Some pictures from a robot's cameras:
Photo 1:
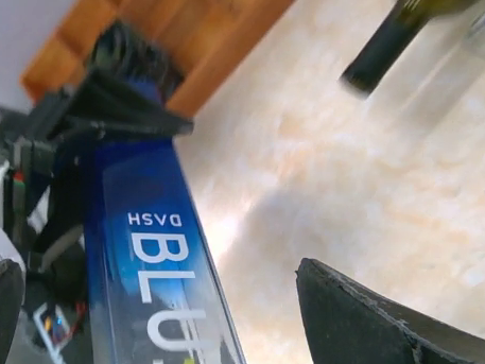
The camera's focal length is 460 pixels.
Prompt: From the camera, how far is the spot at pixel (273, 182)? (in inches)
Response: 19.4 in.

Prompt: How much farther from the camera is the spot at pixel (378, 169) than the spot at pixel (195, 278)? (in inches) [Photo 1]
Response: 9.1 in more distance.

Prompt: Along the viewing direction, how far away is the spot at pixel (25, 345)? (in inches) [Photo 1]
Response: It's about 22.2 in away.

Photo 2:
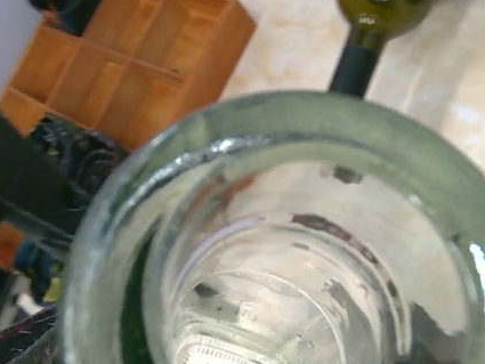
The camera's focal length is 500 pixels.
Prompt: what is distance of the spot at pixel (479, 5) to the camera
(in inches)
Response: Roughly 16.1 in from the viewpoint.

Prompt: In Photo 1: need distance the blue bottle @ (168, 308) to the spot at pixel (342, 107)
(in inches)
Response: My estimate is 13.3 in.

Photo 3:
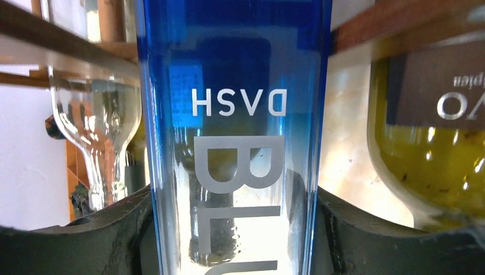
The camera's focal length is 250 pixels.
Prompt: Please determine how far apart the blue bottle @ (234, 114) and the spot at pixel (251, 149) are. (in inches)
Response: They're about 0.5 in apart.

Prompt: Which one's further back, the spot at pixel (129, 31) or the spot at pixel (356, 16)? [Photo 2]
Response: Probably the spot at pixel (129, 31).

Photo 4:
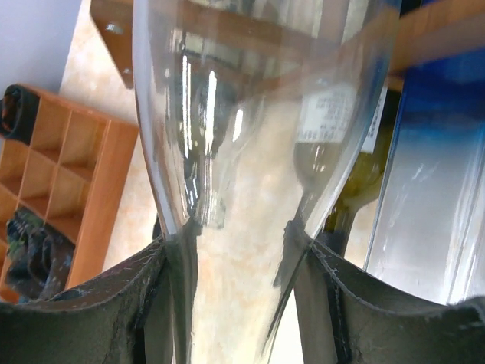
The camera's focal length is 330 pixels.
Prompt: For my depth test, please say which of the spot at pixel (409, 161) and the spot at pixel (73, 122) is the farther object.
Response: Farther: the spot at pixel (73, 122)

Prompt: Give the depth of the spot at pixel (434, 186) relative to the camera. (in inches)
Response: About 5.5 in from the camera.

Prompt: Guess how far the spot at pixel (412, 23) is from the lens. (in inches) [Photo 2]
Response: Roughly 13.9 in.

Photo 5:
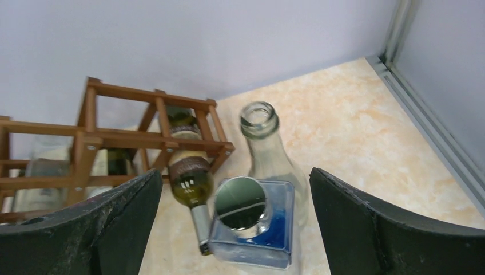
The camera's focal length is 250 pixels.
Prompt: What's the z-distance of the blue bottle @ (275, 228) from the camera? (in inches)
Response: I'd say 6.7 in.

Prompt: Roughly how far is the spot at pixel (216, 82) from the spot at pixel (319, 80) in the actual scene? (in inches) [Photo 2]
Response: Best guess: 4.0 in.

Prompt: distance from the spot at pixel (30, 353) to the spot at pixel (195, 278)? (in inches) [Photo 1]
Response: It comes to 18.0 in.

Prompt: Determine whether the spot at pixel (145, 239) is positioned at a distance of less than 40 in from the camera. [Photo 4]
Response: Yes

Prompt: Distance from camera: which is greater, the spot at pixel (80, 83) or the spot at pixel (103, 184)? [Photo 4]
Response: The spot at pixel (80, 83), it's more distant.

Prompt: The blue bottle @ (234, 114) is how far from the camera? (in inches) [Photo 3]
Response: That's 3.0 in.

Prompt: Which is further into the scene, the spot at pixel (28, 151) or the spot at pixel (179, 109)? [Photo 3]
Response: Probably the spot at pixel (28, 151).

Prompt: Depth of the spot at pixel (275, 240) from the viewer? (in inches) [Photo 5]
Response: Estimated at 6.5 in.

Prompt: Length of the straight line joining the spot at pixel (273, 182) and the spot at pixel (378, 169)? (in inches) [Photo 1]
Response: Estimated: 4.0 in.

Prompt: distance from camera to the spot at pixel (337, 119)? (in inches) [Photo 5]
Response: Roughly 20.7 in.

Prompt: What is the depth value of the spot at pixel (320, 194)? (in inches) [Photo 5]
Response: I'd estimate 5.2 in.

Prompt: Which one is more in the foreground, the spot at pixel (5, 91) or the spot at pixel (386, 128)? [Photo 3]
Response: The spot at pixel (386, 128), it seems.

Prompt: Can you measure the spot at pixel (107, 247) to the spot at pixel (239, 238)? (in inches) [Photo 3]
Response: That's roughly 1.6 in.

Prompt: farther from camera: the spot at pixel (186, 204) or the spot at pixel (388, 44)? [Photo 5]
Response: The spot at pixel (388, 44) is further.

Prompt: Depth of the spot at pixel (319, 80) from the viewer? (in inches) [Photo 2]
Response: 18.0 in from the camera.

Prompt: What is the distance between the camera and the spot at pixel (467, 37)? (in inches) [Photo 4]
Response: About 3.7 in.

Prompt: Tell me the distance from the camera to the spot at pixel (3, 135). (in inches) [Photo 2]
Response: Roughly 5.4 in from the viewpoint.

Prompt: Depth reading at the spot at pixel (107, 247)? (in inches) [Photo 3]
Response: Approximately 2.4 in.

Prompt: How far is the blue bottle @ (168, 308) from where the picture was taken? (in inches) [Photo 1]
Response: Its depth is about 8.1 in.

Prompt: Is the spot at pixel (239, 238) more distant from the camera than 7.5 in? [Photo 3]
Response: No

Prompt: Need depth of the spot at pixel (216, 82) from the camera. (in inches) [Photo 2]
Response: Roughly 19.3 in.

